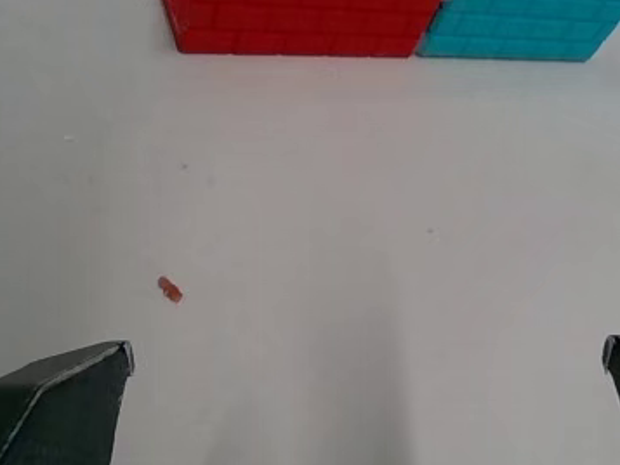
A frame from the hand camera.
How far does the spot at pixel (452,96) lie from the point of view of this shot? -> 0.231 meters
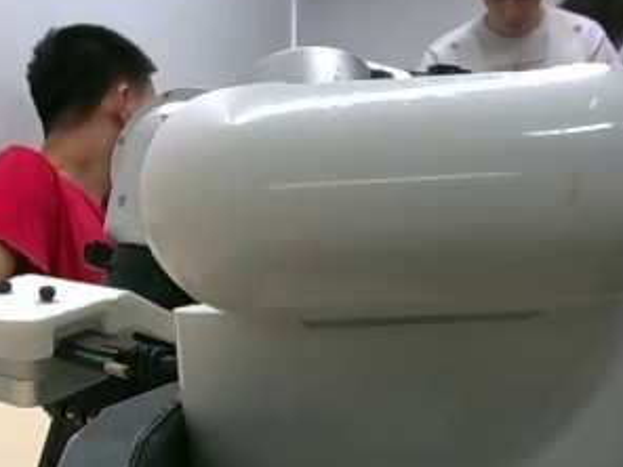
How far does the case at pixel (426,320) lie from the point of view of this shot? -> 0.083 meters
